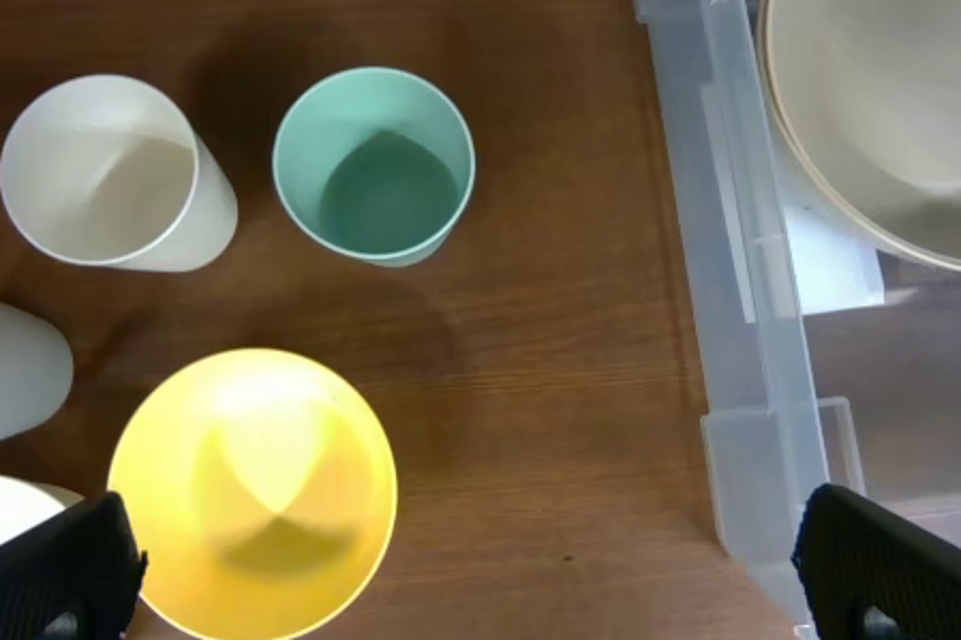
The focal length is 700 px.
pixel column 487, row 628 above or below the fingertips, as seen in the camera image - Below
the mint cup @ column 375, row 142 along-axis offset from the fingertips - 26 cm
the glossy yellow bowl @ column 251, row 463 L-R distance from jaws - Left by 11 cm
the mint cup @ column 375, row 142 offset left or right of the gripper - Left by 5 cm
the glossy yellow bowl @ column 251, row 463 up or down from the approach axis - Down
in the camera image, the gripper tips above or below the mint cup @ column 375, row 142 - Below
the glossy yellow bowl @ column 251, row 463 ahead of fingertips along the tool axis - 19 cm
